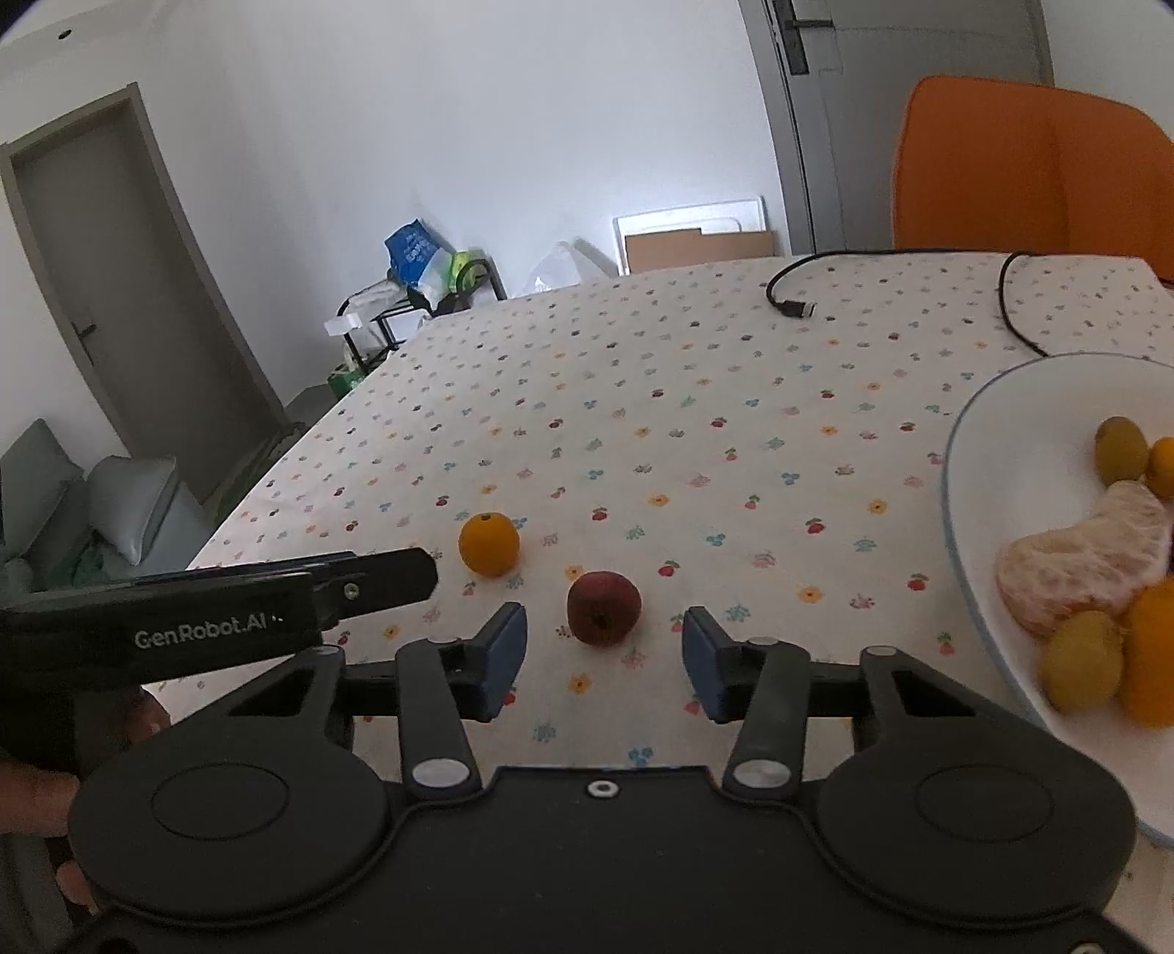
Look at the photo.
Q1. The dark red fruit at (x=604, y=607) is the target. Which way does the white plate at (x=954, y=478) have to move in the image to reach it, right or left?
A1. left

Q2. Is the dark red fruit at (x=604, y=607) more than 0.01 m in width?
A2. yep

